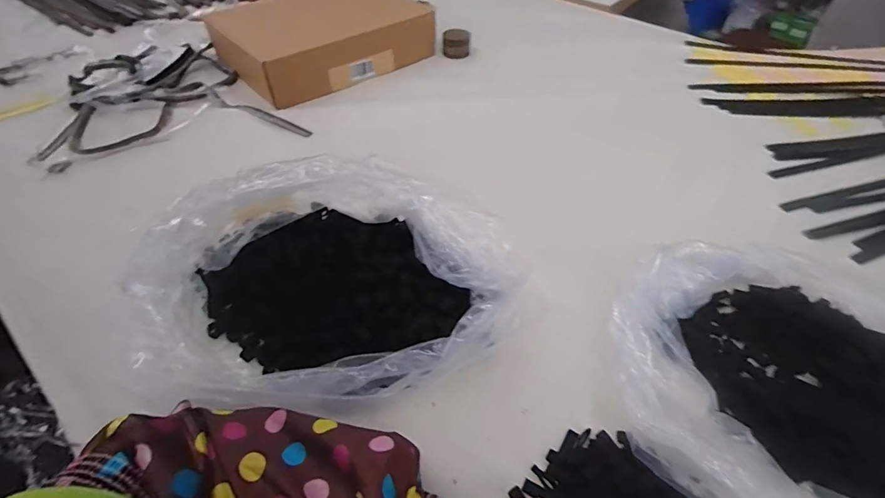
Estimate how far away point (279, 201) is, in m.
0.335
